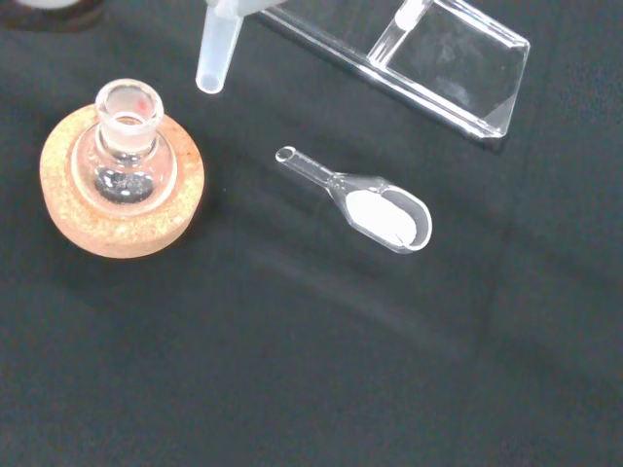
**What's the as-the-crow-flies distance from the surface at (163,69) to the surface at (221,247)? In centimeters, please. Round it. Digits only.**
12

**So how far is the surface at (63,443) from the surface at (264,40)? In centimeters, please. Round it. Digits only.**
27

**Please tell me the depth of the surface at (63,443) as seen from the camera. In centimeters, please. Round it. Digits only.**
28

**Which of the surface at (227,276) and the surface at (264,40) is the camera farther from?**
surface at (264,40)

